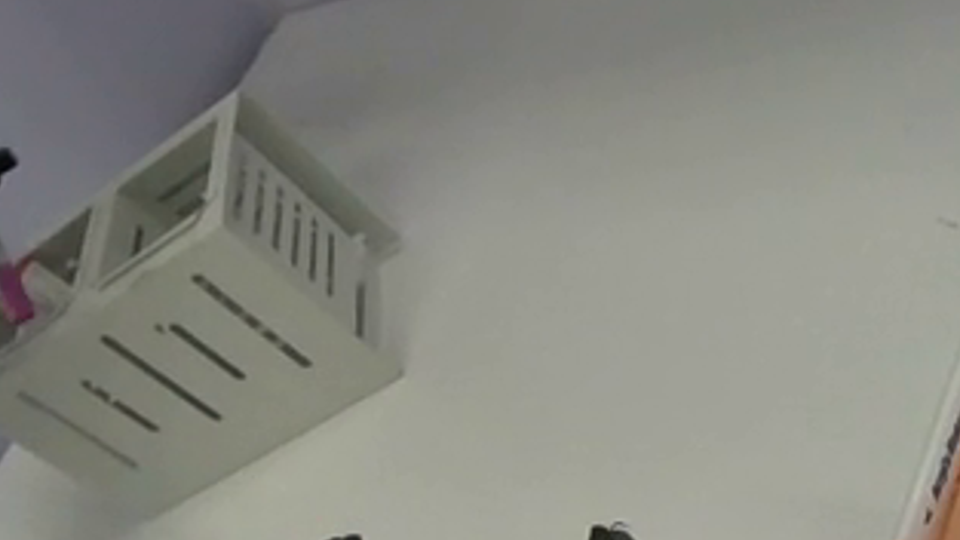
Suppose the picture is rotated 270 degrees counterclockwise. Is the white organiser box at (191,302) then in the bottom or top half? Answer: top
The white organiser box at (191,302) would fall on which page of a book spread, right or left, if the image is printed mirrored? Answer: right
